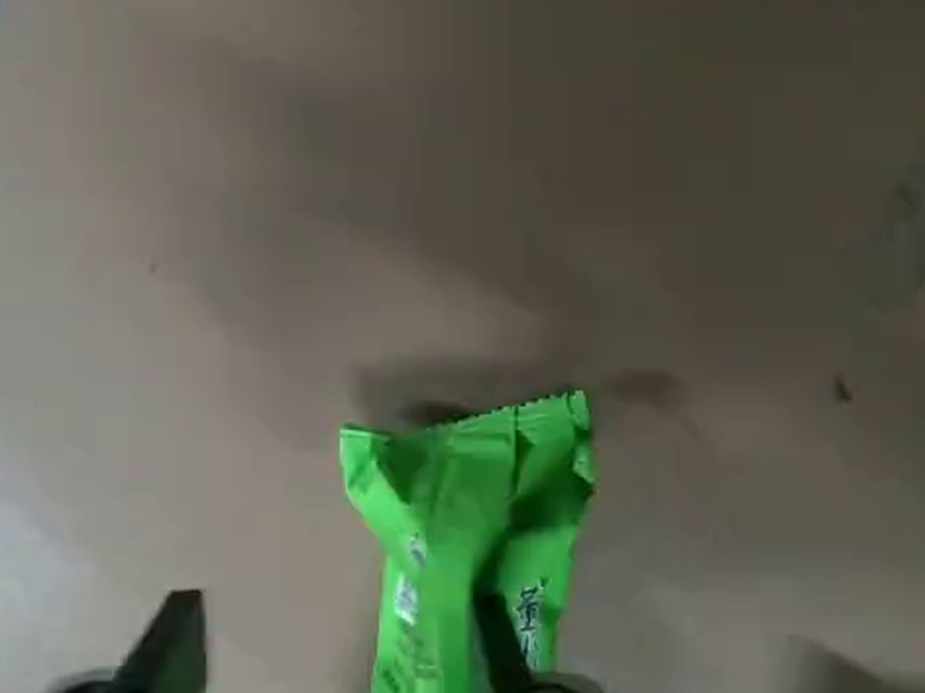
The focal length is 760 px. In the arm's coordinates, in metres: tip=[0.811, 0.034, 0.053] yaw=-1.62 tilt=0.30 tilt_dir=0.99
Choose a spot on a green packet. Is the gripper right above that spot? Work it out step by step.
Green packet: pixel (470, 546)
Going straight down, the gripper lands at: (394, 568)
Error right in the picture ≈ 0.026 m
Error up in the picture ≈ 0.015 m
Picture right, in the arm's axes = (cos(yaw), sin(yaw)) = (cos(-1.62), sin(-1.62)) = (-0.049, -0.999)
Picture up, in the arm's axes = (-sin(yaw), cos(yaw)) = (0.999, -0.049)
Move = error right × picture right + error up × picture up = 0.026 × (-0.049, -0.999) + 0.015 × (0.999, -0.049) = (0.014, -0.027) m
Target = tip + move = (0.811, 0.034) + (0.014, -0.027) = (0.825, 0.007) m
Distance to move = √(0.014² + (-0.027)²) = 0.030 m
Lined up (within 0.02 m)? 0.030 ≥ 0.02, so no
